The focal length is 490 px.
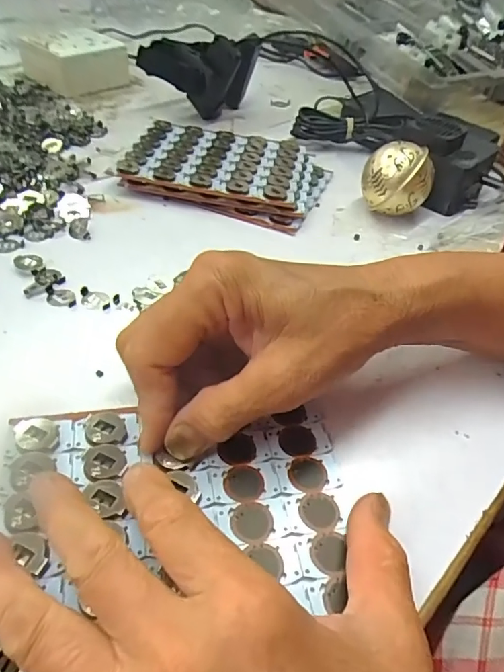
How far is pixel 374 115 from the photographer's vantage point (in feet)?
1.571

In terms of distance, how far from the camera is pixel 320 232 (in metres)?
0.380

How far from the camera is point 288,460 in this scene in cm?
23.0

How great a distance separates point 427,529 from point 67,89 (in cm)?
53.3

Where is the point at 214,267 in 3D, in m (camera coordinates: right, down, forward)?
(-0.015, -0.028, 0.197)

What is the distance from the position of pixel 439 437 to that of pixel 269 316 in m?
0.121

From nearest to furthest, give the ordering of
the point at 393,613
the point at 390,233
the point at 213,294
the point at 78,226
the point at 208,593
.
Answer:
the point at 208,593 → the point at 393,613 → the point at 213,294 → the point at 78,226 → the point at 390,233

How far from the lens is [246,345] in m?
0.212

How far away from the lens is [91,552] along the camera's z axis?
0.162 m

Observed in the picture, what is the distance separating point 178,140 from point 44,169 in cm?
11.7

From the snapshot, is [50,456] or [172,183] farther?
[172,183]

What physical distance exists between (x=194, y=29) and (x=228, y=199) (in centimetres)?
45.2

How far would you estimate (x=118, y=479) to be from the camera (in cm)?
21.3

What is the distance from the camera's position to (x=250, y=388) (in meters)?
0.196

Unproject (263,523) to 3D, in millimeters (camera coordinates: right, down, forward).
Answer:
(5, 80, 208)

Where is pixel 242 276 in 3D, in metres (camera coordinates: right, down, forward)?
(-0.004, -0.024, 0.196)

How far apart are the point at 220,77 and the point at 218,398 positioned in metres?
0.386

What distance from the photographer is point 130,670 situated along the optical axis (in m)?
0.137

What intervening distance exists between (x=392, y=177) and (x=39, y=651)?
14.00 inches

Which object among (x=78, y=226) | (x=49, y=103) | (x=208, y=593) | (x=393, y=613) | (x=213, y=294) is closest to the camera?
(x=208, y=593)

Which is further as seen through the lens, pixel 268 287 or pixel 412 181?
pixel 412 181

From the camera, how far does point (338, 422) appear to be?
250 millimetres

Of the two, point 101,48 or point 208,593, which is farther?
point 101,48
